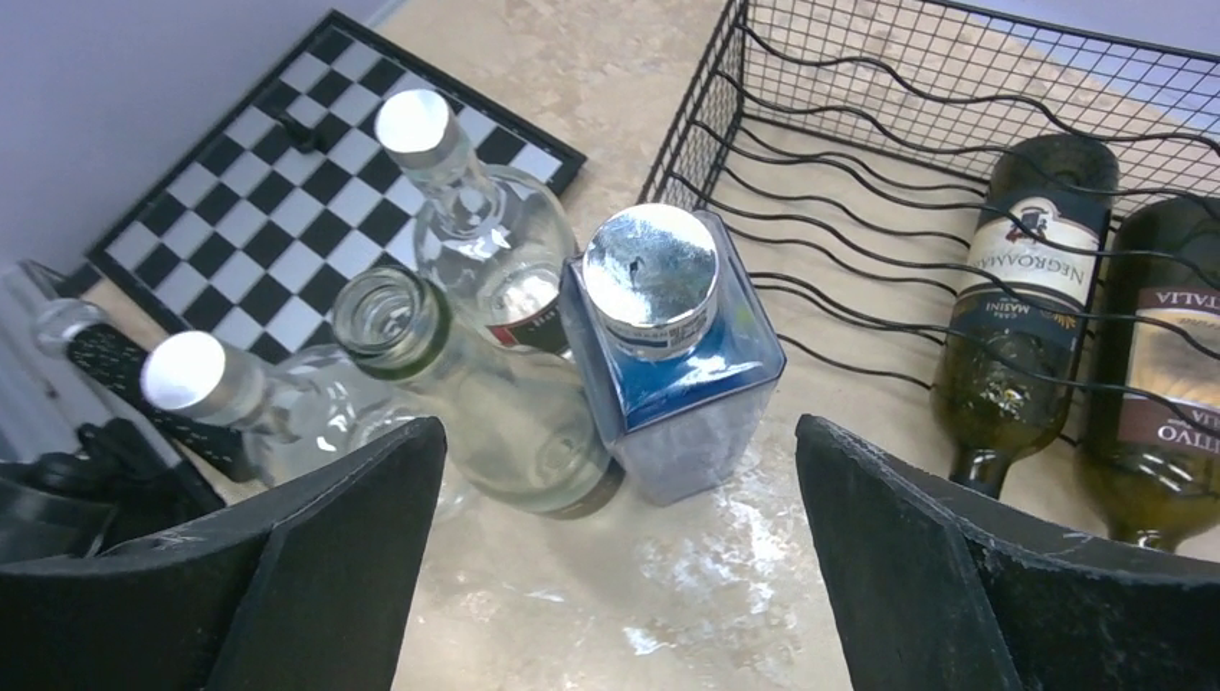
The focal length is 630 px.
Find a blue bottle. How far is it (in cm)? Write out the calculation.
Position in the image: (679, 359)
Opposite edges: (586, 384), (762, 308)
Size in pixels = sqrt((762 - 586)**2 + (384 - 308)**2) = 192 px
Physical size ~ 5.8 cm
Depth = focal length * physical size / size in pixels = 630 * 5.8 / 192 = 19.0 cm
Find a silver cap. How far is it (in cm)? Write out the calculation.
Position in the image: (649, 265)
Opposite edges: (650, 205), (650, 359)
Size in pixels = 359 - 205 = 154 px
Physical size ~ 3.9 cm
Depth = focal length * physical size / size in pixels = 630 * 3.9 / 154 = 16.0 cm
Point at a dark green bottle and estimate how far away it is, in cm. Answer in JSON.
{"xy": [1145, 457], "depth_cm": 34.3}
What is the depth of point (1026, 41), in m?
0.522
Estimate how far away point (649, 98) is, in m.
0.543
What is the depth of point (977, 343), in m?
0.376
